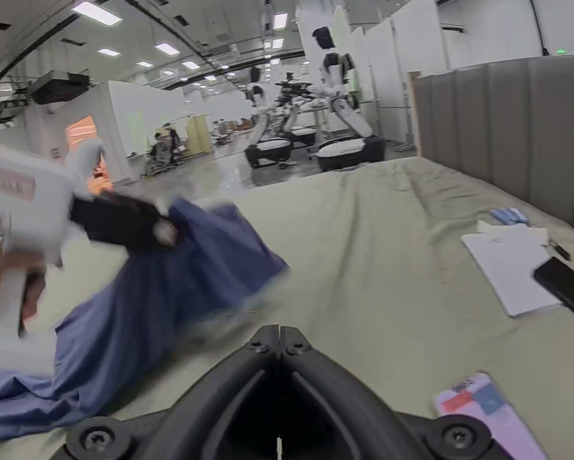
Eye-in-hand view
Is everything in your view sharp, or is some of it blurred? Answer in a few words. Blurred on the left, from motion
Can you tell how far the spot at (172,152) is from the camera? 6883 millimetres
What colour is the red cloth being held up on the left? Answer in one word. Blue
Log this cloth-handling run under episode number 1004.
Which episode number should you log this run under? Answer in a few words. Episode 1004
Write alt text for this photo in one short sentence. A robot's wrist view of a bed with a blue cloth being lifted, in a large room with other robots.
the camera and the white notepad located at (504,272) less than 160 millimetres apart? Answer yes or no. No
